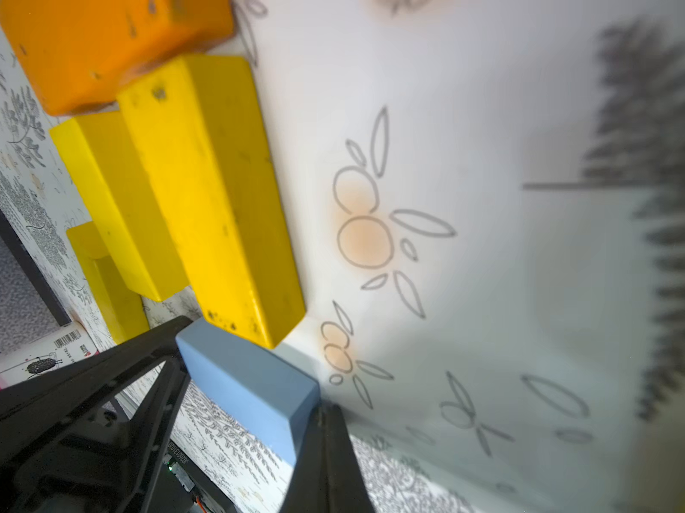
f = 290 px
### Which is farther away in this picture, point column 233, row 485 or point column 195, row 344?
point column 233, row 485

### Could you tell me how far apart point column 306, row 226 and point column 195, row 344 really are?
about 2.8 in

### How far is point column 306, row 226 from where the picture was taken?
about 2.6 in

